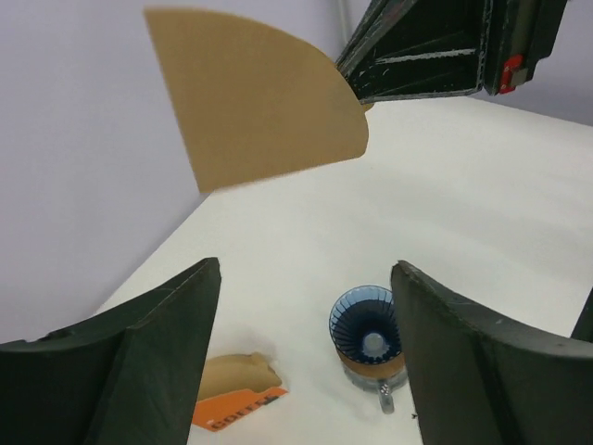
Q: depth check: the filter pack at (238, 409) beyond the table at (483, 186)?
A: Nope.
Q: I'd like to know the distance between pixel (295, 120) and the dripper at (365, 336). Give it in inches.
A: Roughly 15 in.
Q: Who's closer to the camera, pixel (402, 238) or the dripper at (365, 336)?
A: The dripper at (365, 336).
Q: Distance, the filter pack at (238, 409) to pixel (198, 430), in inches?
A: Roughly 3 in.
Q: Find the distance between pixel (295, 120) and the camera. Give it in inches.
A: Roughly 8 in.
Q: how far away is pixel (198, 430) from the camera in this shot
Give it in inches.
A: Roughly 22 in.
Q: Give the depth of pixel (220, 141) relative to the camera. Give it in inches.
A: Roughly 8 in.
